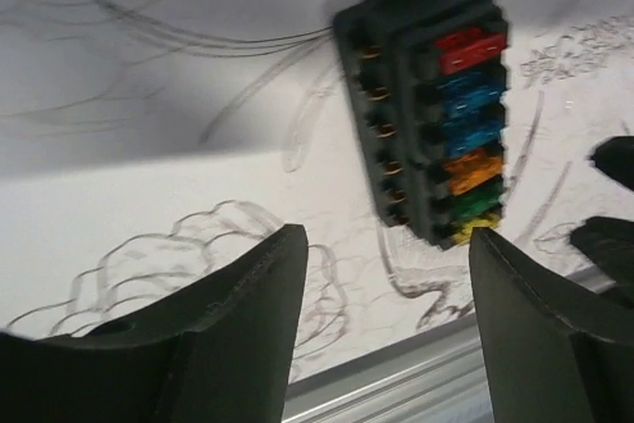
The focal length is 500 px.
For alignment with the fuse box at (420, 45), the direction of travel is right.
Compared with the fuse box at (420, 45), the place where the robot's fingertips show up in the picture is lower.
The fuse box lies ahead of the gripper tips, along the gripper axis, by 3.1 cm.
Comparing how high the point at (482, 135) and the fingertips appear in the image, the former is higher.
